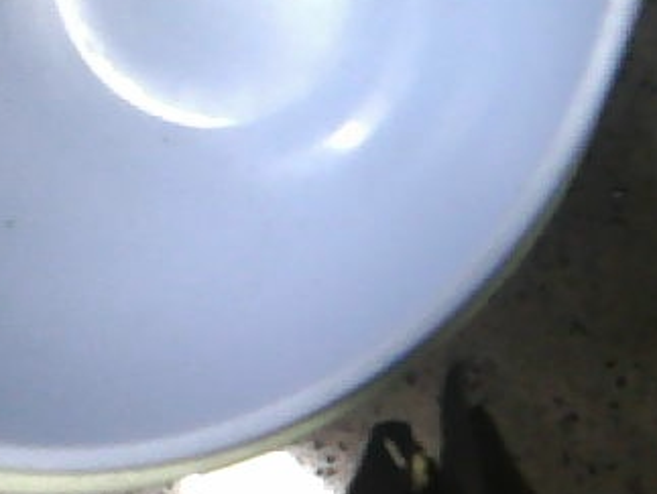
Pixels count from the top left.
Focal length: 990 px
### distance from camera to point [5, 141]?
15.1 cm

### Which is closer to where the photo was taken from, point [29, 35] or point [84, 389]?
Point [84, 389]

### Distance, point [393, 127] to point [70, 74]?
5.2 cm

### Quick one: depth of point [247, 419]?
10.8 cm

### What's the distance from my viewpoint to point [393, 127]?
14.6 cm

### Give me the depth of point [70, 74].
16.0 cm

